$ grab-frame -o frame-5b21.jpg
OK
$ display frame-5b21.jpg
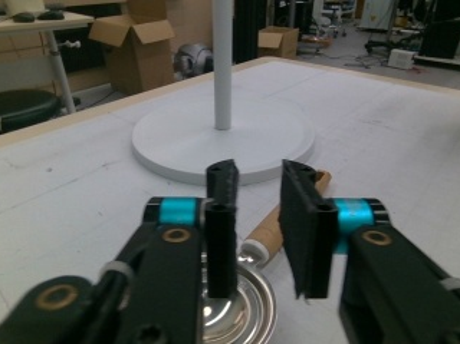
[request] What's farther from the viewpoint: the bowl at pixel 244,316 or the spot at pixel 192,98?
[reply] spot at pixel 192,98
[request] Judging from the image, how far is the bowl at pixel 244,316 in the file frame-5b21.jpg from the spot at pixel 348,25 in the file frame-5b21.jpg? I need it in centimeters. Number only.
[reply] 590.6
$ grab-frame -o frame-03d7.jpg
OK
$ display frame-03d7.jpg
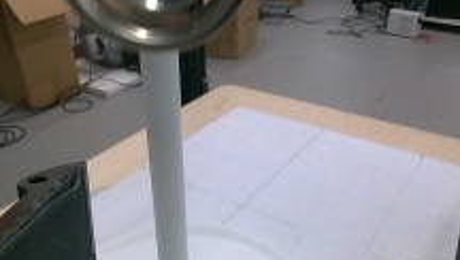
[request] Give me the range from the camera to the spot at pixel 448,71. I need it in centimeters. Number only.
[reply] 262.3
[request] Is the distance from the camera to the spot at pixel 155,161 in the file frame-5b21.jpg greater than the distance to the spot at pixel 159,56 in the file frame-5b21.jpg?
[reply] no
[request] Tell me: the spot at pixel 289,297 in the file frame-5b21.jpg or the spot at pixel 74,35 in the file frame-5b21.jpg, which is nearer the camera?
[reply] spot at pixel 289,297 in the file frame-5b21.jpg
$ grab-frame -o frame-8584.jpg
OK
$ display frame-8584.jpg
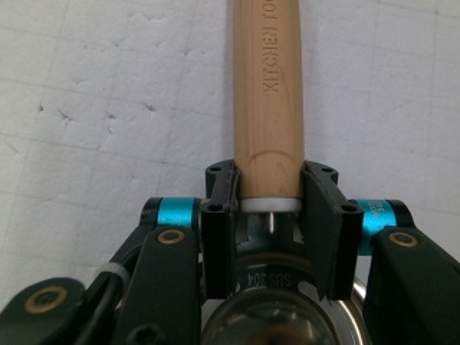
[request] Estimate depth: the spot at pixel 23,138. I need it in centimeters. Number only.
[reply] 11.1
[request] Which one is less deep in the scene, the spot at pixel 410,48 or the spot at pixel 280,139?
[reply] spot at pixel 280,139
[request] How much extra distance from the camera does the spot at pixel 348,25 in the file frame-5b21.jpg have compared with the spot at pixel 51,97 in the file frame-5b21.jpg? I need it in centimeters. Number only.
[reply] 404.8
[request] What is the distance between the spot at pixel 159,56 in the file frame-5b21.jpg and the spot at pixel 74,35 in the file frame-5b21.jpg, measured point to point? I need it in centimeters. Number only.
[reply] 67.3
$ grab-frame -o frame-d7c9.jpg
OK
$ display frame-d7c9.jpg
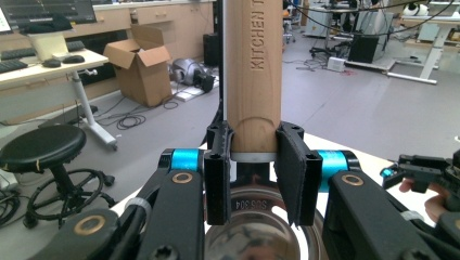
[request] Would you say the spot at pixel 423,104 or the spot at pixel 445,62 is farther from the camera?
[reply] spot at pixel 445,62
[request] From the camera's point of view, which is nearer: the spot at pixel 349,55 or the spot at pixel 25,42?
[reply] spot at pixel 25,42
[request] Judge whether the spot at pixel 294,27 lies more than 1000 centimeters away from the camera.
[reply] no
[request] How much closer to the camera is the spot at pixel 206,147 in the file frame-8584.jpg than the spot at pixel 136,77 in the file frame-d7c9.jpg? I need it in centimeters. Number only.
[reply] 199.3
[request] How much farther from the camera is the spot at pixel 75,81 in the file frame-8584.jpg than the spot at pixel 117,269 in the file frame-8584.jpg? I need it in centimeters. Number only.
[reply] 4.9
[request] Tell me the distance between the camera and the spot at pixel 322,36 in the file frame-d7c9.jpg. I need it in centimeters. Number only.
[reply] 482.1
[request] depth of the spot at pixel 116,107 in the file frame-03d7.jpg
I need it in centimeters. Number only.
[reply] 217.6
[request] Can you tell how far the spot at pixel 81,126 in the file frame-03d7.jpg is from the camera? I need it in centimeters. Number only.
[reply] 200.0
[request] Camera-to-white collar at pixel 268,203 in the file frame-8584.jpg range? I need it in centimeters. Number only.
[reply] 8.0
